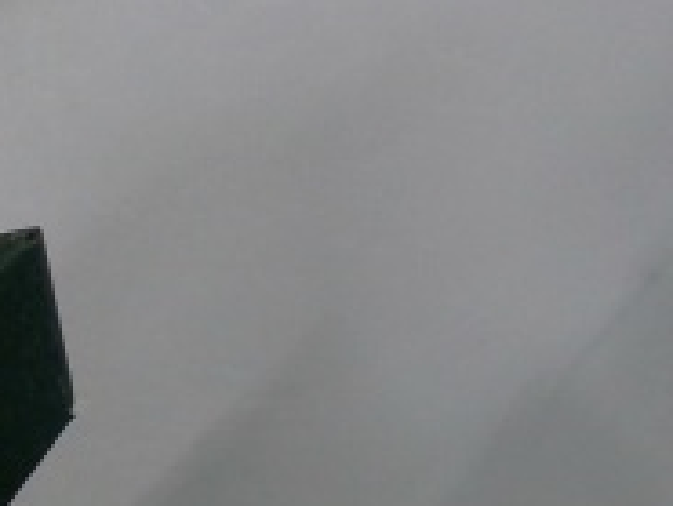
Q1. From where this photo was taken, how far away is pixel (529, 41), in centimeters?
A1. 15.7

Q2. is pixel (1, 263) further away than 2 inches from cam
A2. Yes.

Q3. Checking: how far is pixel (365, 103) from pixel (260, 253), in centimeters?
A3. 3.7

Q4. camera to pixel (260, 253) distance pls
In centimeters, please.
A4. 14.0

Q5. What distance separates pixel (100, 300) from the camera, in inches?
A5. 5.4

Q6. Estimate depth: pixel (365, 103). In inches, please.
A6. 6.0

